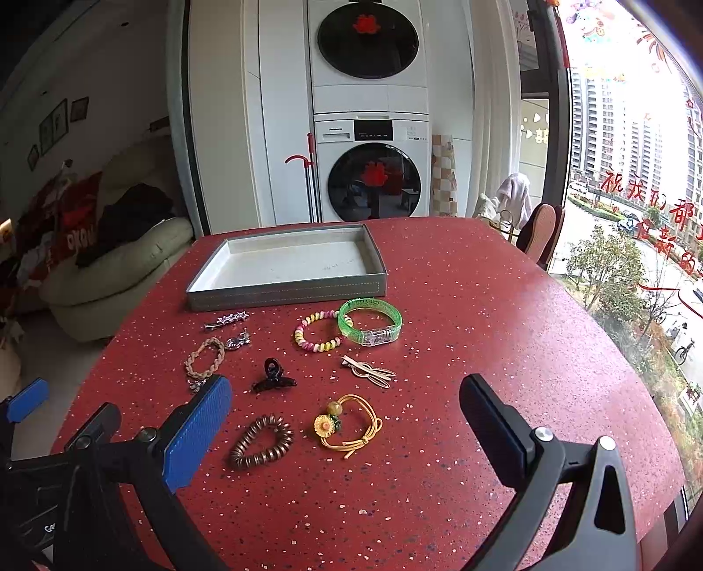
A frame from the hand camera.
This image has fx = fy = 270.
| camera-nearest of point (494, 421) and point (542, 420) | Point (494, 421). |
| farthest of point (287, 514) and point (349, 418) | Point (349, 418). |
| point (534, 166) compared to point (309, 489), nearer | Point (309, 489). |
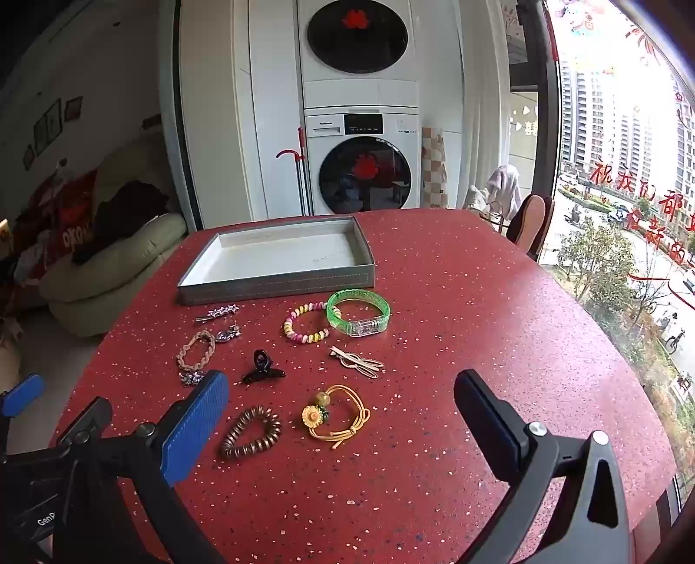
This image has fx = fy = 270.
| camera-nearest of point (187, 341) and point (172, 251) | Point (187, 341). |
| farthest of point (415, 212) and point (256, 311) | Point (415, 212). |
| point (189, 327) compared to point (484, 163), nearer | Point (189, 327). |
